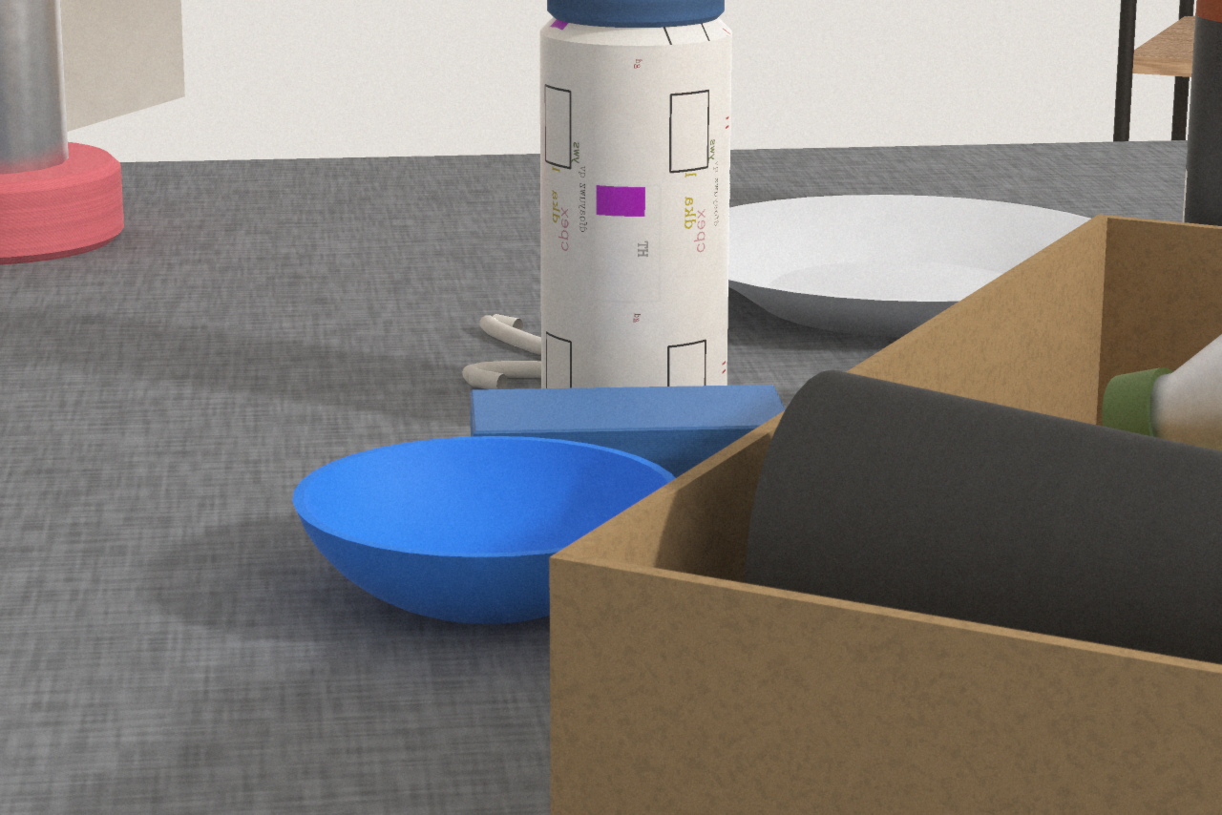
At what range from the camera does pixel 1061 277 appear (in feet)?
2.76

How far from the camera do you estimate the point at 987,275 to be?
1111 mm

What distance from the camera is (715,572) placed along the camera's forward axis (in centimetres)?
62.8

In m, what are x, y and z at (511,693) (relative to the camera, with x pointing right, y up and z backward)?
(-0.025, -0.073, -0.688)

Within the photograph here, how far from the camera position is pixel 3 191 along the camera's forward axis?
1132mm

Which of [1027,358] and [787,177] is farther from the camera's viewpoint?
[787,177]

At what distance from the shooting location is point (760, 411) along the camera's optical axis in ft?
2.73

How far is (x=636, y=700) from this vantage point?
21.99 inches

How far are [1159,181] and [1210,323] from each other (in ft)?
1.50

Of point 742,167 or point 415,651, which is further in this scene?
point 742,167

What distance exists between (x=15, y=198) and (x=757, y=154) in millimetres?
412

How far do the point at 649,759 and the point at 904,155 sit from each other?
2.815 ft

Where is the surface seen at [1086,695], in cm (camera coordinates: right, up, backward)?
(9.0, -5.4, -51.2)

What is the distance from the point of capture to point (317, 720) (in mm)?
670

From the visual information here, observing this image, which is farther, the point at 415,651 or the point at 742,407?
the point at 742,407

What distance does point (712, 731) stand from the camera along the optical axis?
552 mm

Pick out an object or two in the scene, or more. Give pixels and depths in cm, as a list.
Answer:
- jar [635,193]: 86.9 cm
- plate [879,256]: 113.8 cm

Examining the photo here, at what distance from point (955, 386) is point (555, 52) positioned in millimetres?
190
